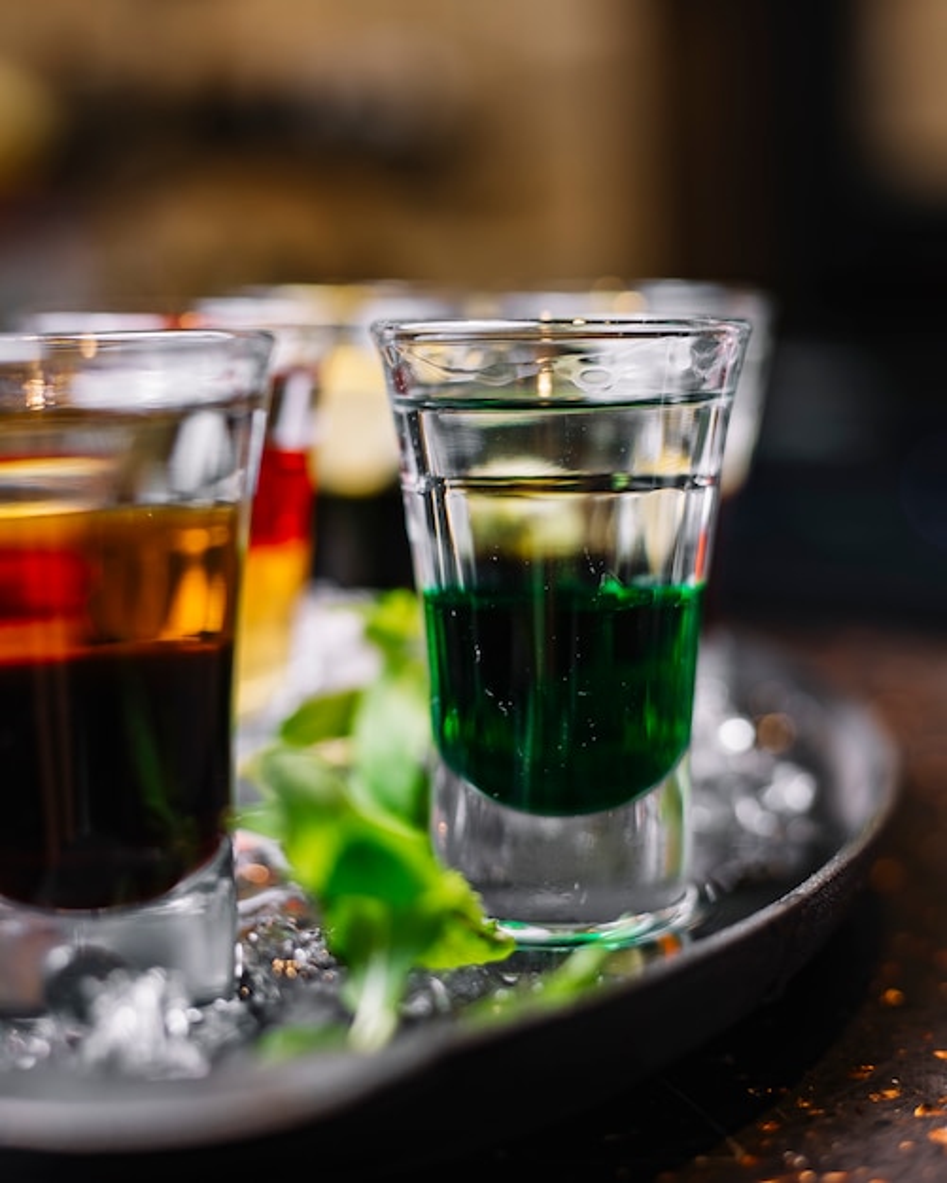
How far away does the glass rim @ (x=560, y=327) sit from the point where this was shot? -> 30.8 centimetres
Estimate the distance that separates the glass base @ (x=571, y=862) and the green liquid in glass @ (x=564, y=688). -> 2.1 centimetres
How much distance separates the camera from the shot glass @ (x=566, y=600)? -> 31.7 centimetres
